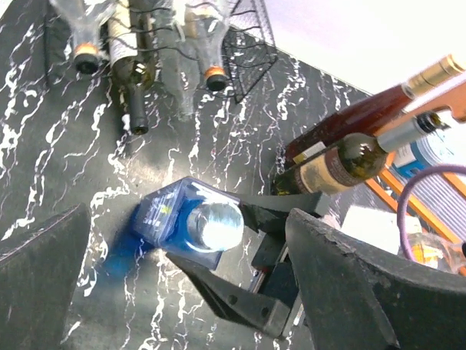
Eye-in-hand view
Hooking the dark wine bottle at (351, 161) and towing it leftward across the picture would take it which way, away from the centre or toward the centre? Toward the centre
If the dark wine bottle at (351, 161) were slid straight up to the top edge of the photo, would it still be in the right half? Yes
